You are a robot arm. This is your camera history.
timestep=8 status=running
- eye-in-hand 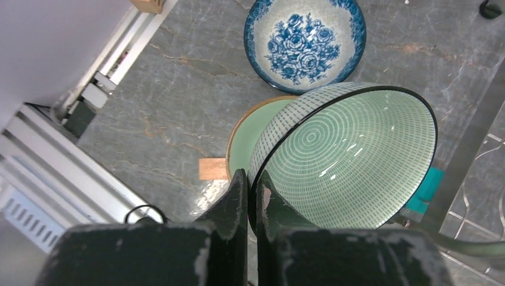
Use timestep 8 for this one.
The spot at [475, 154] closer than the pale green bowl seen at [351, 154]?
no
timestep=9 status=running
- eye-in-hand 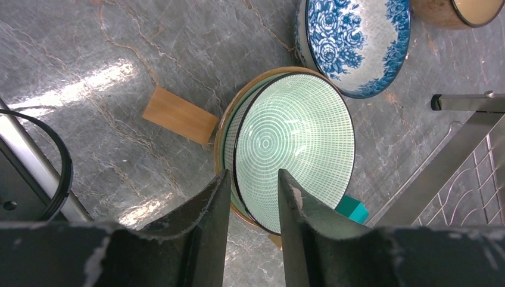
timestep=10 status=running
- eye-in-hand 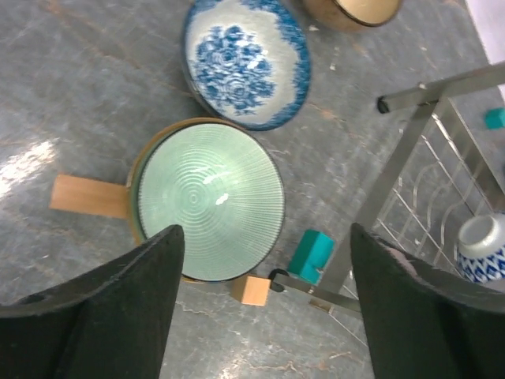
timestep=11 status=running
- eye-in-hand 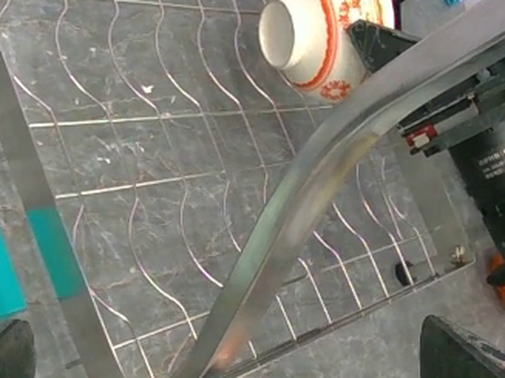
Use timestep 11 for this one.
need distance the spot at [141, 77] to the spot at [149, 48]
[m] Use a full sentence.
In the real scene, the spot at [141, 77] and the spot at [149, 48] are separated by 0.032m, point to point.
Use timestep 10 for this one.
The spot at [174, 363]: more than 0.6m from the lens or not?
no
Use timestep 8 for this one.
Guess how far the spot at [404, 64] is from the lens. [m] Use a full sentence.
From the lens, the spot at [404, 64] is about 0.297m away.
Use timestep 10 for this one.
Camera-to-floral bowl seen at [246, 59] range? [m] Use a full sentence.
The depth at the floral bowl seen at [246, 59] is 0.323m.
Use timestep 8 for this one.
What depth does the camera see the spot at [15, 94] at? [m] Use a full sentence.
The camera is separated from the spot at [15, 94] by 0.309m.
